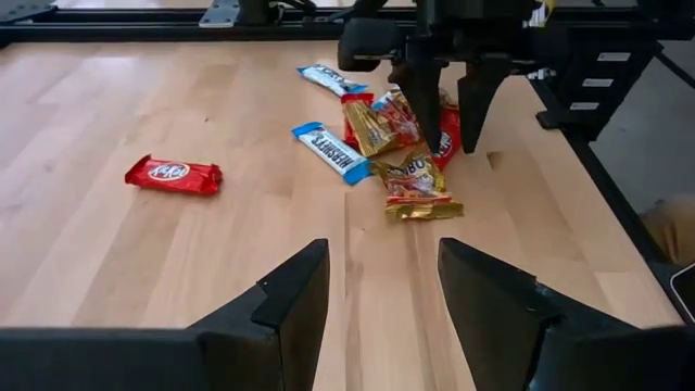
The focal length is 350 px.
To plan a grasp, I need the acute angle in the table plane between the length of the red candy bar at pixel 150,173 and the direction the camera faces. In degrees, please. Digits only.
80

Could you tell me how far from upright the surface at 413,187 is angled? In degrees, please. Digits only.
84

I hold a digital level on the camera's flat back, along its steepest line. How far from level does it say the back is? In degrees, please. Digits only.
42

